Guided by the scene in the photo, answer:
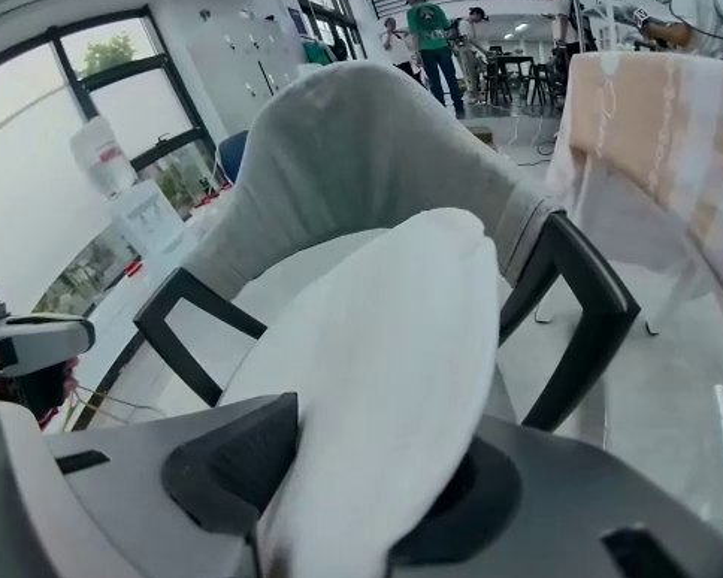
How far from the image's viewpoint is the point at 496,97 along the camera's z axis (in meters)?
2.502

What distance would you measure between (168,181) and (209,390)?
2.183m

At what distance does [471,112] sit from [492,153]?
10.016 feet

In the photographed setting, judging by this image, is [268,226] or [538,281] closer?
[538,281]

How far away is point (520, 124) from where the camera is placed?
1798 mm

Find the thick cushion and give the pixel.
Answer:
[384,344]

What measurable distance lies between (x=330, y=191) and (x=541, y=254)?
12.19 inches

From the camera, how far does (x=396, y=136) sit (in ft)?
0.882

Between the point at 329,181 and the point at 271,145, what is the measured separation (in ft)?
0.376

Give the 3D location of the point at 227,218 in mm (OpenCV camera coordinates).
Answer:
(-224, -119, 331)

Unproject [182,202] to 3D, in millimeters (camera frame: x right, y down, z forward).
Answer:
(-1662, -814, 1654)

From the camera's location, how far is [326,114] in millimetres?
282

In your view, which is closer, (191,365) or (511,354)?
(191,365)

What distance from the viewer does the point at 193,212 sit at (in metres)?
1.375

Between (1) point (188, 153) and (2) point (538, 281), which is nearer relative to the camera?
(2) point (538, 281)

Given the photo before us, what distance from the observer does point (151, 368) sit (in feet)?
3.350

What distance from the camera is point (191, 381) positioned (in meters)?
0.289

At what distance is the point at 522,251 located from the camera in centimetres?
20.8
